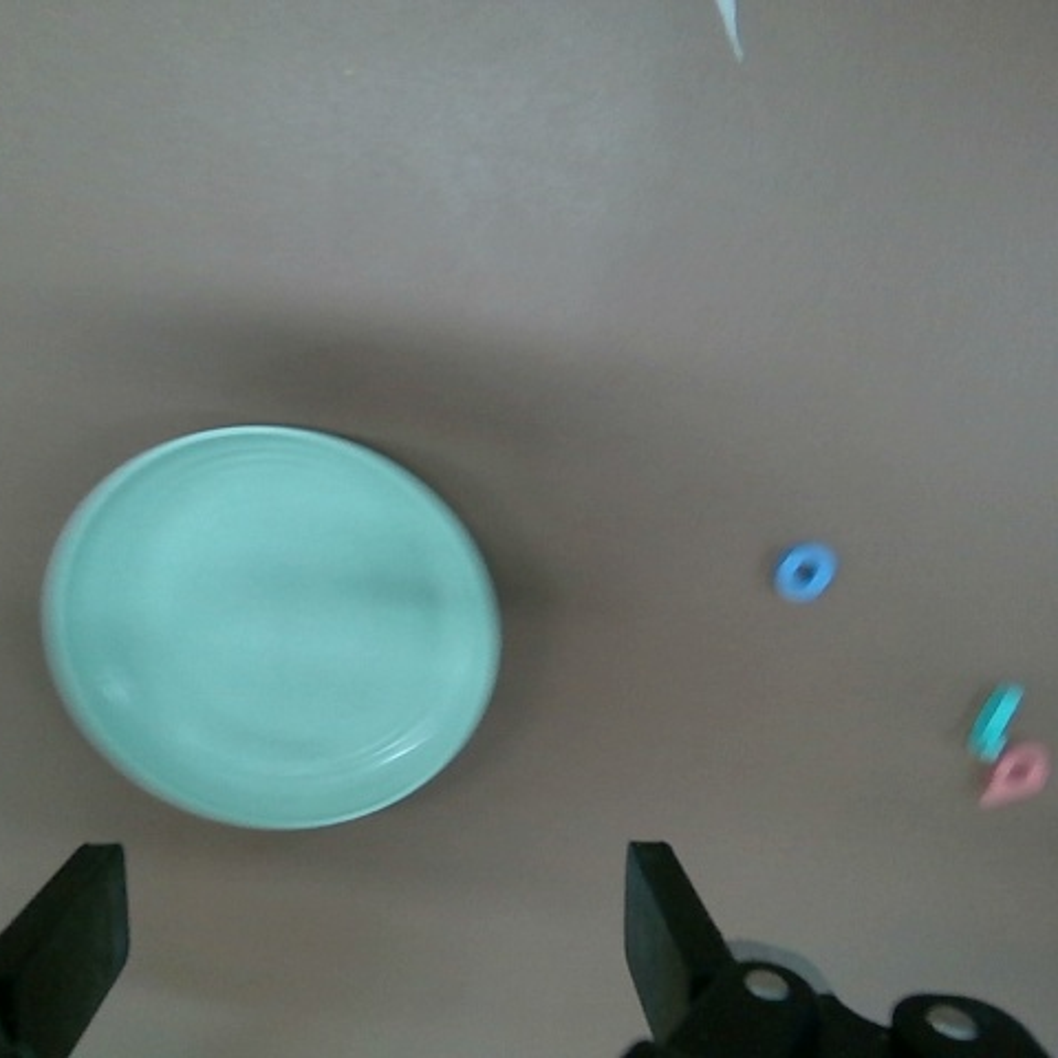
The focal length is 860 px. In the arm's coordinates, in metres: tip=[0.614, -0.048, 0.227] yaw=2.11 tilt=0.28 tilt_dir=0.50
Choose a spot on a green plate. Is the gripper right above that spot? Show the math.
Green plate: at (272, 622)
Where the gripper would land: (412, 502)
Error right in the image ≈ -0.067 m
Error up in the image ≈ -0.064 m
Image right, in the arm's axes = (cos(yaw), sin(yaw)) = (cos(2.11), sin(2.11)) = (-0.513, 0.858)
Image up, in the arm's axes = (-sin(yaw), cos(yaw)) = (-0.858, -0.513)
Move = error right * image right + error up * image up = -0.067 * (-0.513, 0.858) + (-0.064) * (-0.858, -0.513) = (0.089, -0.025) m
Target = tip + move = (0.614, -0.048) + (0.089, -0.025) = (0.703, -0.073) m
Distance to move = sqrt(0.089^2 + (-0.025)^2) = 0.092 m
Lined up (within 0.02 m)? 0.092 >= 0.02, so no
